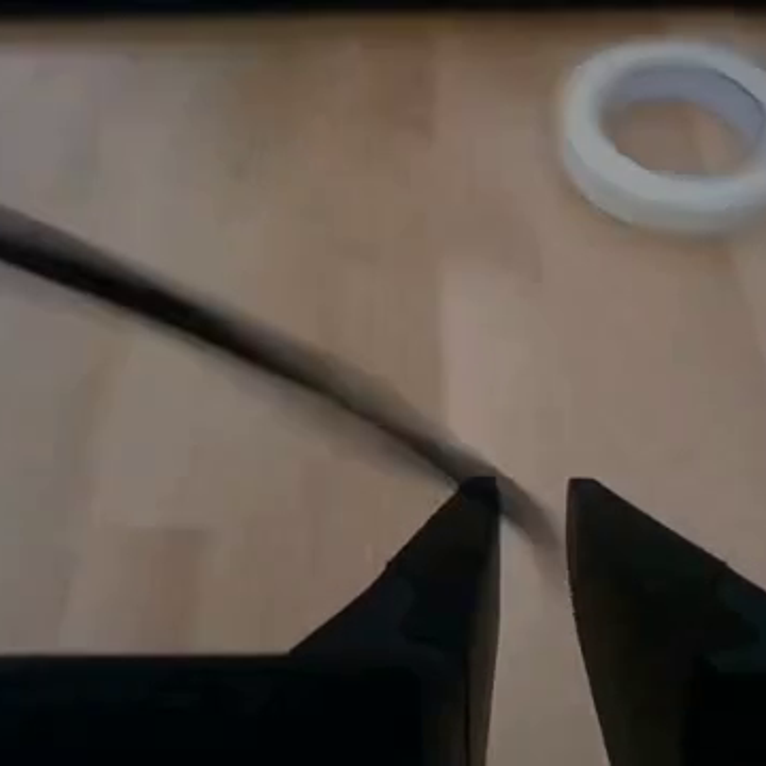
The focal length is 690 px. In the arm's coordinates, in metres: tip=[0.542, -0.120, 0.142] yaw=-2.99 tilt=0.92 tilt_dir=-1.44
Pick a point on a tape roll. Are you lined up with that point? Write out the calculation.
Tape roll: at (690, 73)
Going straight down, the gripper lands at: (485, 671)
Error right in the picture ≈ 0.103 m
Error up in the picture ≈ 0.273 m
Picture right, in the arm's axes = (cos(yaw), sin(yaw)) = (cos(-2.99), sin(-2.99)) = (-0.989, -0.151)
Picture up, in the arm's axes = (-sin(yaw), cos(yaw)) = (0.151, -0.989)
Move = error right × picture right + error up × picture up = 0.103 × (-0.989, -0.151) + 0.273 × (0.151, -0.989) = (-0.061, -0.286) m
Target = tip + move = (0.542, -0.120) + (-0.061, -0.286) = (0.481, -0.406) m
Distance to move = √((-0.061)² + (-0.286)²) = 0.292 m
Lined up (within 0.02 m)? 0.292 ≥ 0.02, so no
